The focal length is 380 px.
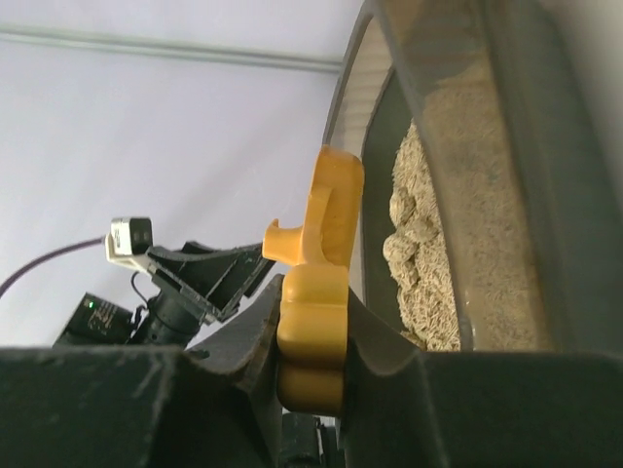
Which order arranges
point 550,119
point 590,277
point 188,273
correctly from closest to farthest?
point 590,277 < point 550,119 < point 188,273

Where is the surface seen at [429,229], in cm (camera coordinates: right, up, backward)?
(10.4, 0.6, -33.8)

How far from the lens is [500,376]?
3.3 centimetres

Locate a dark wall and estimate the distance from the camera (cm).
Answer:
(526, 145), 16.5 cm

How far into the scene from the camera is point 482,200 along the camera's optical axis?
0.167 metres

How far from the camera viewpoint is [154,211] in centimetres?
85.4

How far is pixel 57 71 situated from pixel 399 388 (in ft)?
3.489

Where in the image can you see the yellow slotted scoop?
(325, 254)

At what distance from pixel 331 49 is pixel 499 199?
0.820 metres

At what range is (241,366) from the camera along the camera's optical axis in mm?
64

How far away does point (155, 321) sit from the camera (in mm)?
401

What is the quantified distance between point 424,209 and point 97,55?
87.6 cm

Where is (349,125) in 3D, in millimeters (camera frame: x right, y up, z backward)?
(37, 112, -382)

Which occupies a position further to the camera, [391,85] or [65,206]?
[65,206]

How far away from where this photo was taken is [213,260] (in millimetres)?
378

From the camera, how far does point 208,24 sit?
0.796m

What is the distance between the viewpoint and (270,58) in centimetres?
89.7

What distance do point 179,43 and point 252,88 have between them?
19.0cm

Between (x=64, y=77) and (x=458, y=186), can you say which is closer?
(x=458, y=186)
